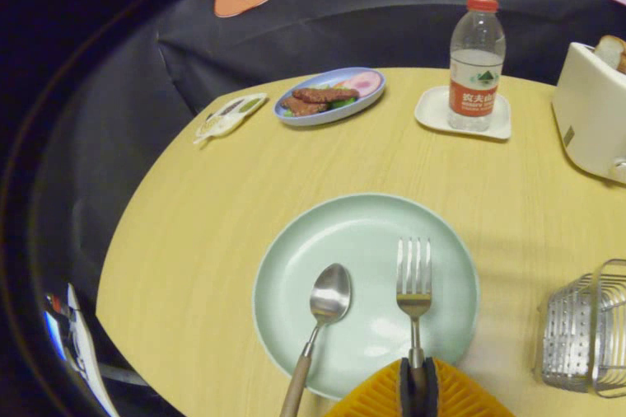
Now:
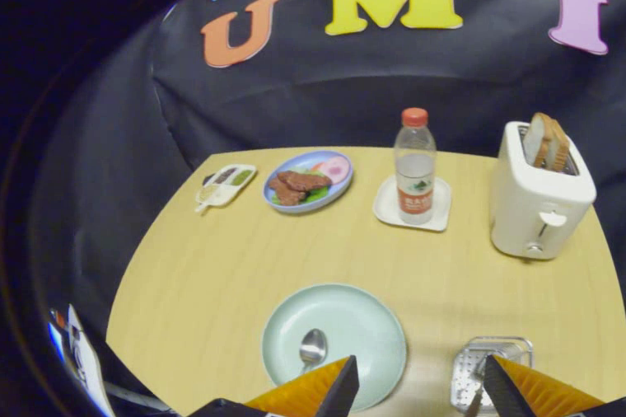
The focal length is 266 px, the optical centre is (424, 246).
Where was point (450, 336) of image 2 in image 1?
[531, 270]
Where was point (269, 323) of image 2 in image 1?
[270, 254]
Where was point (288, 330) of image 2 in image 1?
[296, 266]
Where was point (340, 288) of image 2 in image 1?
[375, 201]
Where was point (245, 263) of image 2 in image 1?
[244, 187]
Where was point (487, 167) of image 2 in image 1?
[544, 91]
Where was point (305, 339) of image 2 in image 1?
[319, 281]
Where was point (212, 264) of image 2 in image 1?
[205, 196]
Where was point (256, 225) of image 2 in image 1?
[263, 145]
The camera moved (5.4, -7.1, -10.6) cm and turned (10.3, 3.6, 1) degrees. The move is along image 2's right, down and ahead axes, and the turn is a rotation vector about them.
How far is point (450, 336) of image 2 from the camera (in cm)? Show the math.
Match in image 1: (531, 270)
Lens distortion: too large to triangulate
Estimated depth ~ 33.6 cm
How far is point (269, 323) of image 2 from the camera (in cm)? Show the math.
Match in image 1: (270, 254)
Lens distortion: too large to triangulate
Estimated depth ~ 31.2 cm
